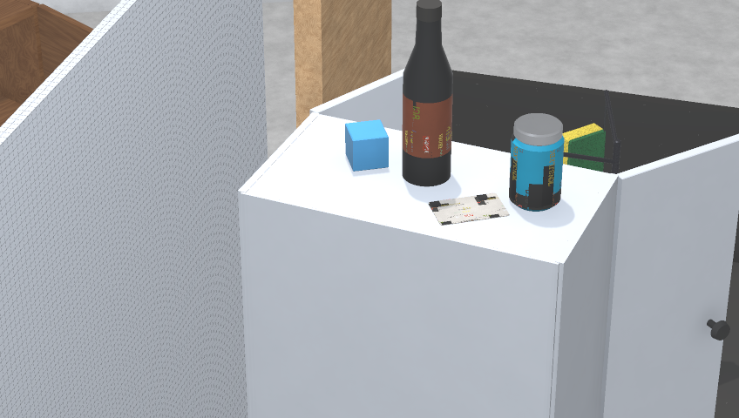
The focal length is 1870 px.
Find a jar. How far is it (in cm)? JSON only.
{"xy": [536, 162], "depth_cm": 218.2}
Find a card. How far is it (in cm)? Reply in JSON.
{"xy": [468, 209], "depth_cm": 222.7}
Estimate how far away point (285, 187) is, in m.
2.27
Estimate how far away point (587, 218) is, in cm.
221.0
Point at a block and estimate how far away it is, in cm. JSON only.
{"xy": [367, 145], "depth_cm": 228.9}
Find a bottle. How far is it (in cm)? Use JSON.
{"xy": [427, 103], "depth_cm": 221.4}
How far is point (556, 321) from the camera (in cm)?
217.1
